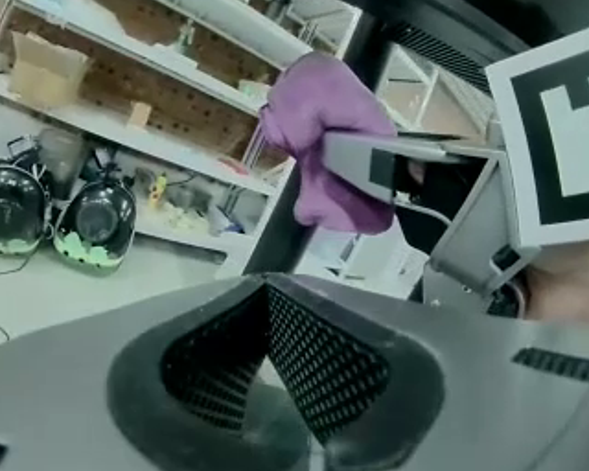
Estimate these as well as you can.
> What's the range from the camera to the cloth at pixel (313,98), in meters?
0.17 meters
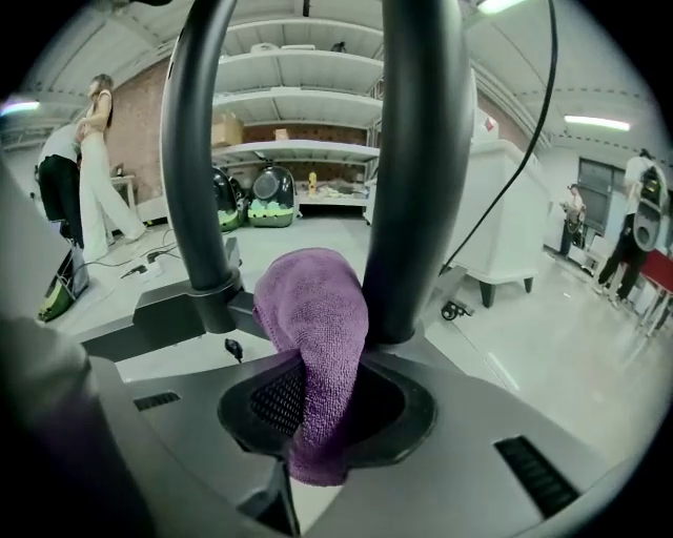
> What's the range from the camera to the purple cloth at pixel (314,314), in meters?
0.09 meters
